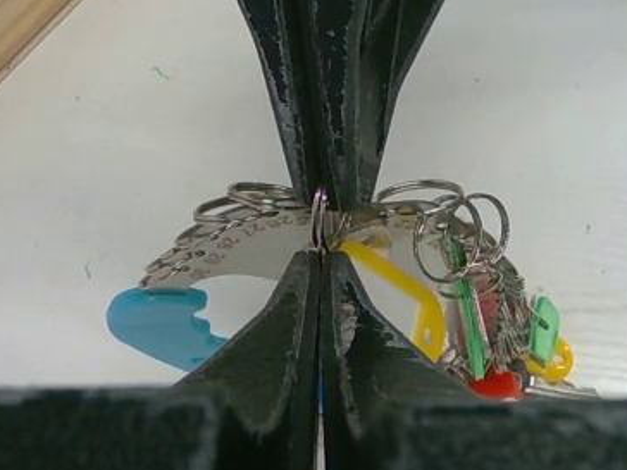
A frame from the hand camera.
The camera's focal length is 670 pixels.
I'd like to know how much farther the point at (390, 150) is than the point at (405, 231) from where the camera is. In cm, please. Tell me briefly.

21 centimeters.

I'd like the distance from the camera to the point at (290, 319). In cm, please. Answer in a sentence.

That's 10 centimeters.

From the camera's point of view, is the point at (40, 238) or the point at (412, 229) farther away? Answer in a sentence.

My answer is the point at (40, 238).

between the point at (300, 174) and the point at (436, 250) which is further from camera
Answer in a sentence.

That's the point at (436, 250).

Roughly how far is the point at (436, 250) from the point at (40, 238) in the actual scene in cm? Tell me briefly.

Roughly 30 centimeters in a straight line.

